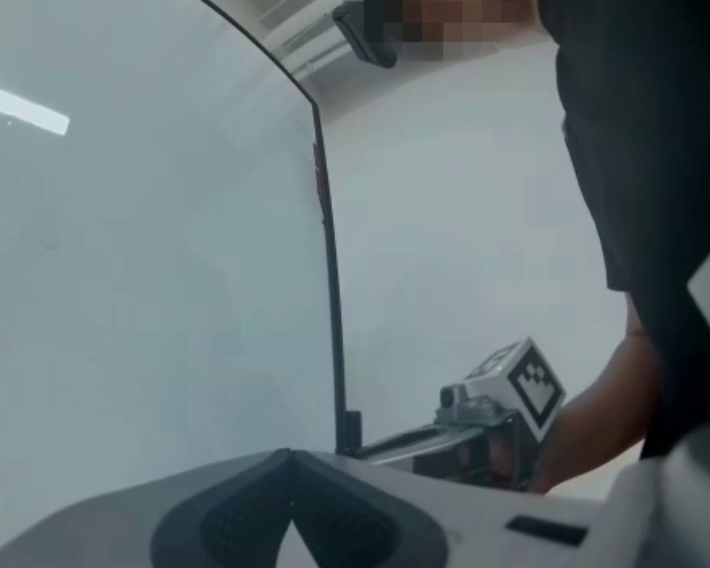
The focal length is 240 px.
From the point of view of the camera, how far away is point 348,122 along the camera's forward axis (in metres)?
1.390

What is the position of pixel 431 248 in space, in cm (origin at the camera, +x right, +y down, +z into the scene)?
(27.4, -13.1, 91.0)

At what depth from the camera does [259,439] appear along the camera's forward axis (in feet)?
0.498

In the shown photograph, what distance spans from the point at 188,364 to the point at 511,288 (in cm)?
88.1

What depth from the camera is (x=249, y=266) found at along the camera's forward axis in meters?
0.197

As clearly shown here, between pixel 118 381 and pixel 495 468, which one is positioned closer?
pixel 118 381

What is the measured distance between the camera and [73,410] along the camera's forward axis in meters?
0.055

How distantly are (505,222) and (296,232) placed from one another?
84.5 cm

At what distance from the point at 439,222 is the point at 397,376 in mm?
578

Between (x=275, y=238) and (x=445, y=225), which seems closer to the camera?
(x=275, y=238)

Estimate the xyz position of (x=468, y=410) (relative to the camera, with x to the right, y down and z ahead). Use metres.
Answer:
(0.103, 0.103, 0.192)

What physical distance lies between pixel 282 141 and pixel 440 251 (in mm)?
708

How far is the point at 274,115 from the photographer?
310mm

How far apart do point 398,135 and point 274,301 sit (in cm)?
128.2

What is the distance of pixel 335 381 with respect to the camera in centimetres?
25.8

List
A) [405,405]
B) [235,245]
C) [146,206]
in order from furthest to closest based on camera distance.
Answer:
[405,405] > [235,245] > [146,206]

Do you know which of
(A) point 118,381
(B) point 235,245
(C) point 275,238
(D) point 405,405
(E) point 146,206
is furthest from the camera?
(D) point 405,405

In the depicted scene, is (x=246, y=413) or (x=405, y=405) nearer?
(x=246, y=413)

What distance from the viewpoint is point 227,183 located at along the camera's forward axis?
0.647 feet

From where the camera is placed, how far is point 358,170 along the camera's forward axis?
1.198 meters

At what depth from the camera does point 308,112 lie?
425mm

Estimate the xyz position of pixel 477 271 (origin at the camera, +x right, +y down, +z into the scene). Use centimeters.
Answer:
(40.9, -5.1, 82.0)

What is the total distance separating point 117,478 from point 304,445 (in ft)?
0.527
